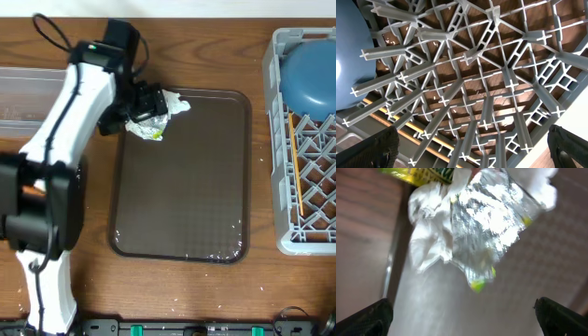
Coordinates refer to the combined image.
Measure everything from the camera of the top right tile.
(1) Before grasping the rack seen at [485, 112], does the gripper need to go left?
(A) No
(B) Yes
Solution: (A) No
(2) How far does the arm still need to advance before the fingertips are even with the rack seen at [485, 112]?
(A) 6.9 centimetres
(B) 16.3 centimetres
(C) 10.6 centimetres
Solution: (C) 10.6 centimetres
